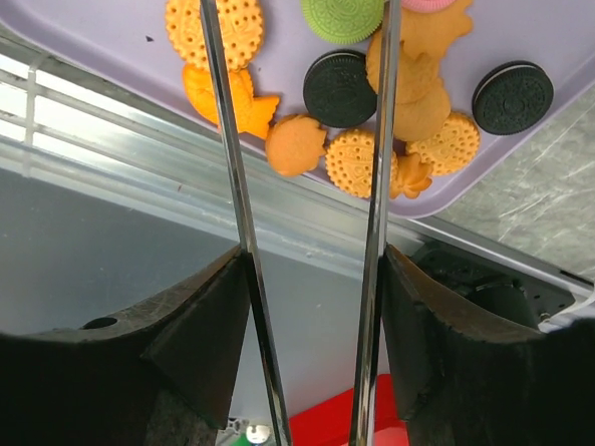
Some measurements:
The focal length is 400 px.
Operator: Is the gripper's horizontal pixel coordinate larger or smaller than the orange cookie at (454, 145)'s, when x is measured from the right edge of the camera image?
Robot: Larger.
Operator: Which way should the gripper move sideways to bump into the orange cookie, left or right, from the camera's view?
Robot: Right.
